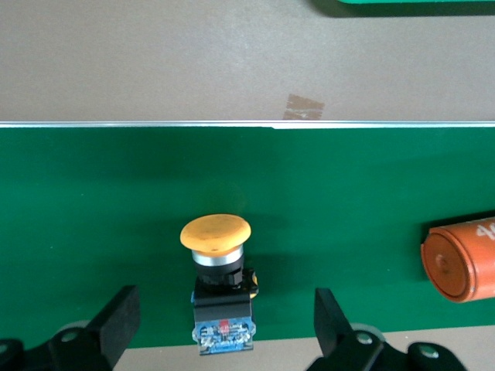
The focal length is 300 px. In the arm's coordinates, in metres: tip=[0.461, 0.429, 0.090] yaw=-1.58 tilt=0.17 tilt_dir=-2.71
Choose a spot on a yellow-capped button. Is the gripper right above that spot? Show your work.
Yellow-capped button: pixel (216, 267)
Where the gripper would land: (229, 295)
Error right in the image ≈ -0.005 m
Error up in the image ≈ 0.022 m
Image right, in the arm's axes = (cos(yaw), sin(yaw)) = (cos(-1.58), sin(-1.58)) = (-0.009, -1.000)
Image up, in the arm's axes = (-sin(yaw), cos(yaw)) = (1.000, -0.009)
Move = error right × image right + error up × image up = -0.005 × (-0.009, -1.000) + 0.022 × (1.000, -0.009) = (0.022, 0.005) m
Target = tip + move = (0.461, 0.429) + (0.022, 0.005) = (0.483, 0.434) m
Distance to move = √(0.022² + 0.005²) = 0.023 m
Lined up (within 0.02 m)? 0.023 ≥ 0.02, so no
